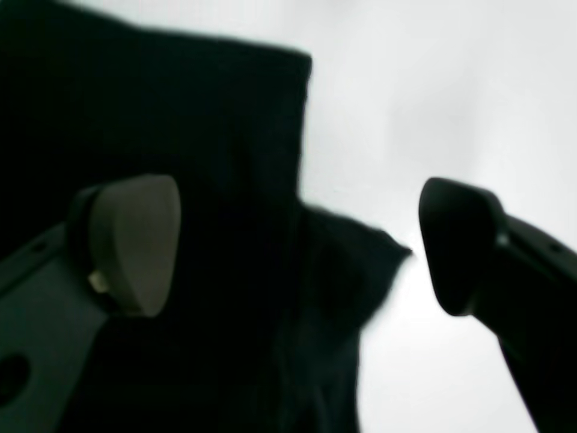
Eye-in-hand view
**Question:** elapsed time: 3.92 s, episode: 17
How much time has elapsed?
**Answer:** The elapsed time is 3.92 s.

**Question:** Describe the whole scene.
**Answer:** A dark piece of fabric lies on a plain white surface, filling much of the left and middle of the view. Two gripper fingers reach in from the left and right edges. The picture is blurry and the fabric is so dark that little detail shows.

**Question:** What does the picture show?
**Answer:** A blurry close-up of a gripper's two fingers over dark fabric on a white surface.

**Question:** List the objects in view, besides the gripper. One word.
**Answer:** Cloth

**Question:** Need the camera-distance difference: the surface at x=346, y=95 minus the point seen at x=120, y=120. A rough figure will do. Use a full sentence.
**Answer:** The depth offset of the surface at x=346, y=95 relative to the point seen at x=120, y=120 is 6 cm.

